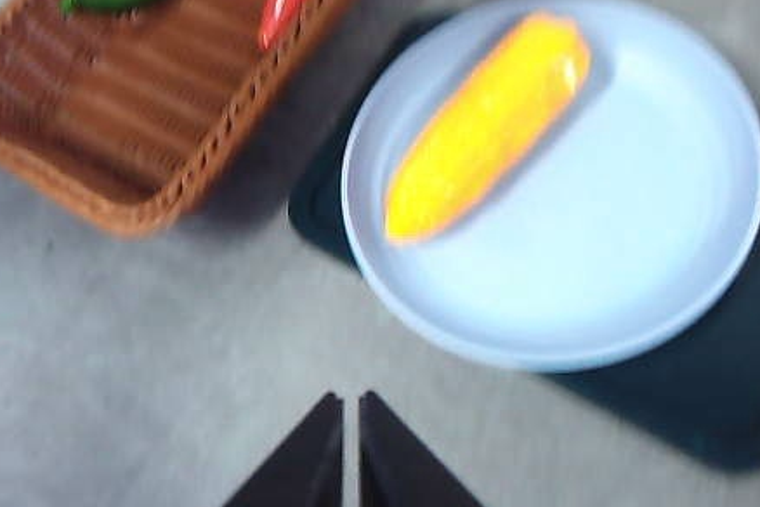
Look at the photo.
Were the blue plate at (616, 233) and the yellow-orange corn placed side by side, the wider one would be the blue plate.
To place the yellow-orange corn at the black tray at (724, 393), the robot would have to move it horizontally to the right in the image.
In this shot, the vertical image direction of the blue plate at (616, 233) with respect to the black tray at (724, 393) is up.
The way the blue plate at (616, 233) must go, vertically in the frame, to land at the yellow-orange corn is up.
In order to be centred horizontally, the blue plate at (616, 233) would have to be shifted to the left.
